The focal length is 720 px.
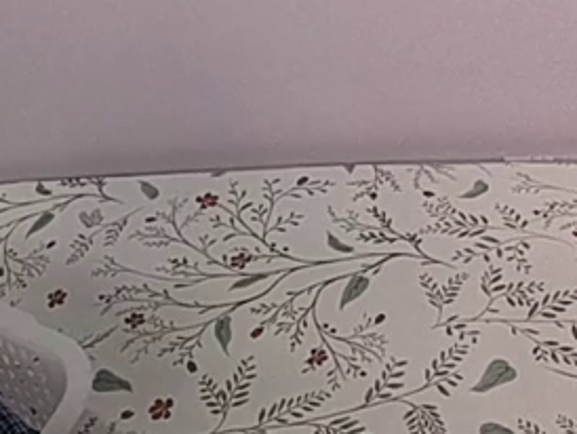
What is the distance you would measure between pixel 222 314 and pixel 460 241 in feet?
0.60

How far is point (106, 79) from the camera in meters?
0.57

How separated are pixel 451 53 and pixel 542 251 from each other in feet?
0.52

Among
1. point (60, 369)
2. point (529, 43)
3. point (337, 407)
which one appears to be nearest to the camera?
point (60, 369)

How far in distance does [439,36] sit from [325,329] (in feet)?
0.75

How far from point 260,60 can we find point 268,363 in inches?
9.16

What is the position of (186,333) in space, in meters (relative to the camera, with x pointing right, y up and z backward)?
(-0.071, -0.082, -0.494)

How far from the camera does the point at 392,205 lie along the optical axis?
55.5 cm

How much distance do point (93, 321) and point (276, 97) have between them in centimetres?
22.7

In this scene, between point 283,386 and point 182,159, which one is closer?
point 283,386

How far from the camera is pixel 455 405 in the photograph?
0.43 metres

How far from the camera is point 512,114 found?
0.56 meters

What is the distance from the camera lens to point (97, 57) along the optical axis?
56.0 cm

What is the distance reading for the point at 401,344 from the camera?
0.46m

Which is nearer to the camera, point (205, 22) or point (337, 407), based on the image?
point (337, 407)

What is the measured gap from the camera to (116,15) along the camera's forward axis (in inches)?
20.86

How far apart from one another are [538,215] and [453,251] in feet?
0.25

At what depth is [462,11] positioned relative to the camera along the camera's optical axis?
0.50m

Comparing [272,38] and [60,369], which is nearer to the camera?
[60,369]

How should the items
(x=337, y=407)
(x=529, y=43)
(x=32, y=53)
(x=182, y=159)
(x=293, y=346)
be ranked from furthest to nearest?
(x=182, y=159) → (x=32, y=53) → (x=529, y=43) → (x=293, y=346) → (x=337, y=407)

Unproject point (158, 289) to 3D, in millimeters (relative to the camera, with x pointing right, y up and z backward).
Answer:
(-96, -54, -526)

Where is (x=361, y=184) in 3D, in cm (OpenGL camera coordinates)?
(5.8, 2.6, -57.6)

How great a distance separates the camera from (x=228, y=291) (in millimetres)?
517
